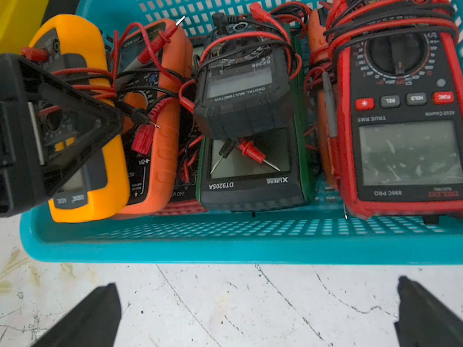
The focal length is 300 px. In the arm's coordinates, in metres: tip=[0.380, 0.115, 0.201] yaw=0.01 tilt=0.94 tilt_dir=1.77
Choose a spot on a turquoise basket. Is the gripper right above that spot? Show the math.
Turquoise basket: at (292, 238)
Where the gripper would land: (308, 292)
Offset right in the image ≈ 0.001 m
Offset up in the image ≈ 0.028 m
Image right, in the arm's axes = (cos(yaw), sin(yaw)) = (cos(0.01), sin(0.01)) = (1.000, 0.010)
Image up, in the arm's axes = (-sin(yaw), cos(yaw)) = (-0.010, 1.000)
Move = offset right × image right + offset up × image up = 0.001 × (1.000, 0.010) + 0.028 × (-0.010, 1.000) = (0.001, 0.028) m
Goal = tip + move = (0.380, 0.115) + (0.001, 0.028) = (0.381, 0.143) m
Distance to move = √(0.001² + 0.028²) = 0.028 m
Lined up (within 0.02 m)? 0.028 ≥ 0.02, so no
